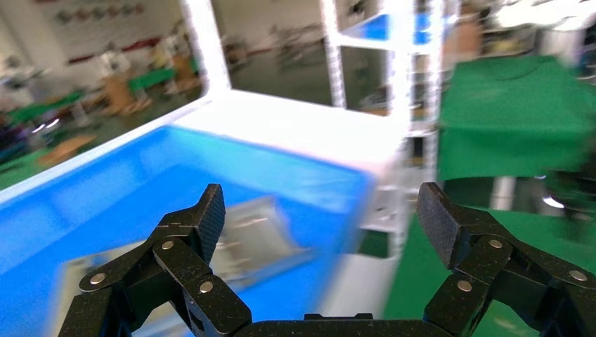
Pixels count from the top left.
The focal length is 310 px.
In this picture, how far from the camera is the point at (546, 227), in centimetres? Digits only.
61.6
